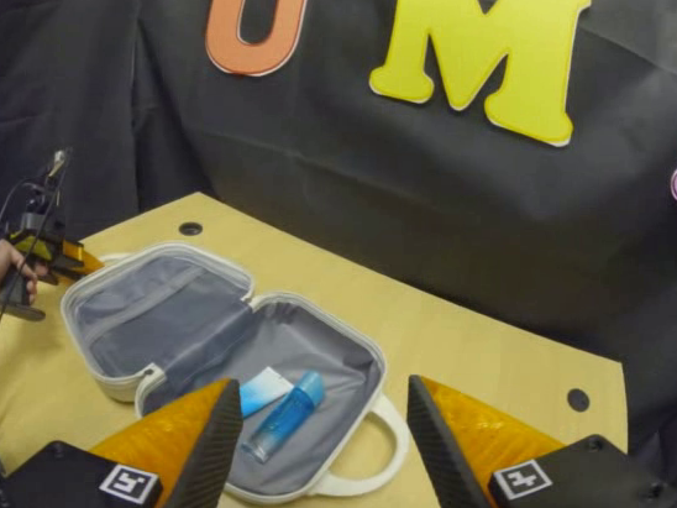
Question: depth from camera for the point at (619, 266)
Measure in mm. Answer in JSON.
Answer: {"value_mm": 533}

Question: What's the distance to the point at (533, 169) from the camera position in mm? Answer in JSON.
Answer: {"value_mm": 550}

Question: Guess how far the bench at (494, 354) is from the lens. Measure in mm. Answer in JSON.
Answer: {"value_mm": 570}

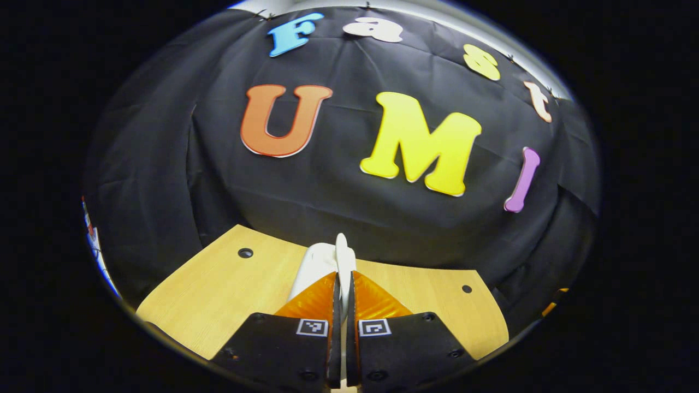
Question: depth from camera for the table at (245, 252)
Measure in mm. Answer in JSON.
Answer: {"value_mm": 484}

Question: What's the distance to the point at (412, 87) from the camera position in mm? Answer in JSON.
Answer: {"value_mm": 395}

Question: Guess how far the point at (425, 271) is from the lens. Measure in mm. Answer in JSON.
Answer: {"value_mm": 600}

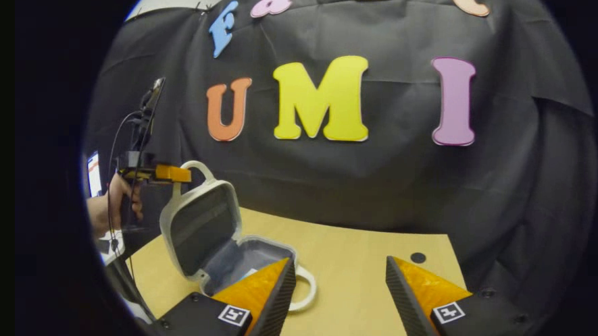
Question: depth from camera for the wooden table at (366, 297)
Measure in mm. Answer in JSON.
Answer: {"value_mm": 417}

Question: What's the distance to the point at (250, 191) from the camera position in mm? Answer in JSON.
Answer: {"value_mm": 977}

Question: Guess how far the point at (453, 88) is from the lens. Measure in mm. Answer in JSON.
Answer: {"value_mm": 461}

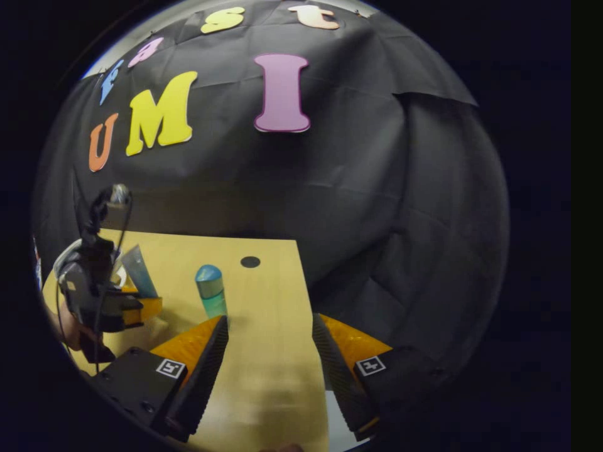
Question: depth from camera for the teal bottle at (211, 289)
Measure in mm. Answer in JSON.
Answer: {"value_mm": 233}

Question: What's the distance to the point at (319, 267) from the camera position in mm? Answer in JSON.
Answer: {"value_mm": 745}

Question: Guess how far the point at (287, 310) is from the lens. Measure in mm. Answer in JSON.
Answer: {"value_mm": 369}

